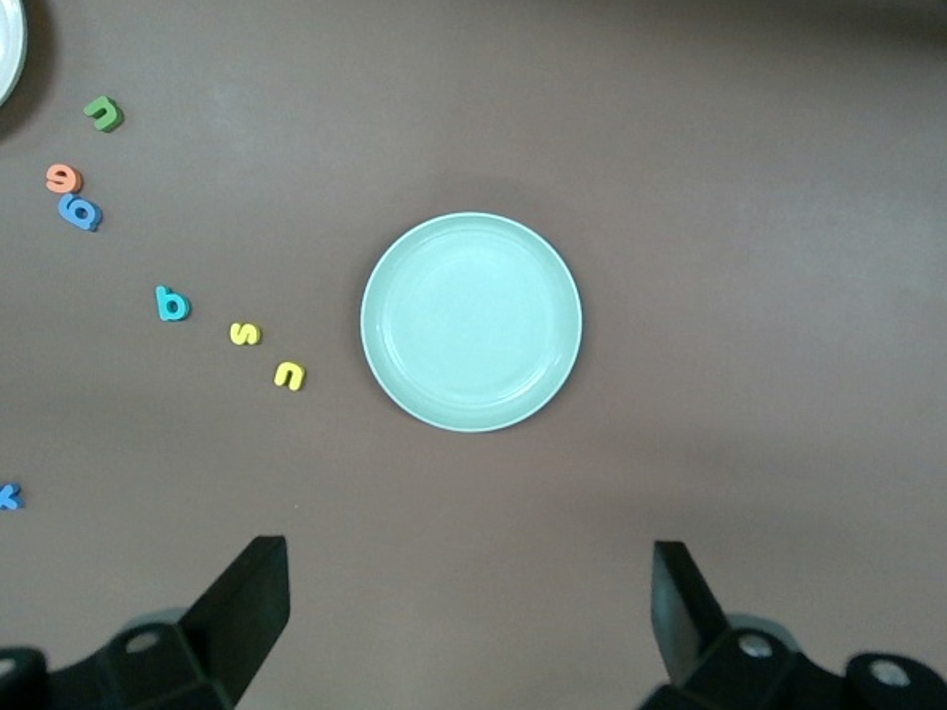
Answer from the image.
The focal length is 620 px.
> How far sideways, vertically and forward or back is the blue plate at pixel (x=471, y=318) from the tool tip? I need it in inches.
1.1 left, 0.8 up, 16.5 forward
